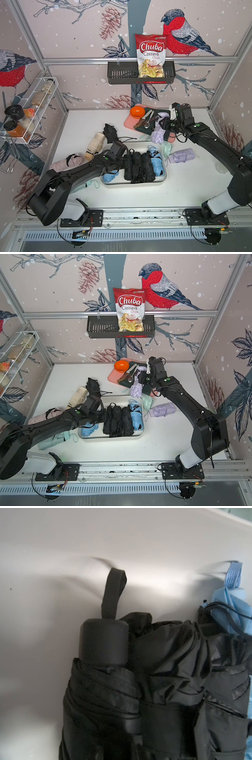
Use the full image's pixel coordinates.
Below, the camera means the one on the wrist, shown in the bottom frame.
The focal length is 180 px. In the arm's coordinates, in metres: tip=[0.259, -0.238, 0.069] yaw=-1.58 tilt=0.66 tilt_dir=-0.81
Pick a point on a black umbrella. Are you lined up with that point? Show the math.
Black umbrella: pixel (102, 675)
Spot straight below the gripper: (117, 751)
Offset right in the picture ≈ -0.008 m
Offset up in the picture ≈ 0.039 m
Picture right, in the arm's axes = (cos(yaw), sin(yaw)) = (cos(-1.58), sin(-1.58)) = (-0.009, -1.000)
Picture up, in the arm's axes = (-sin(yaw), cos(yaw)) = (1.000, -0.009)
Move = offset right × picture right + offset up × picture up = -0.008 × (-0.009, -1.000) + 0.039 × (1.000, -0.009) = (0.039, 0.008) m
New position = tip + move = (0.259, -0.238) + (0.039, 0.008) = (0.298, -0.230) m
Distance to move = √(0.039² + 0.008²) = 0.040 m
Lined up (within 0.02 m)? 0.040 ≥ 0.02, so no
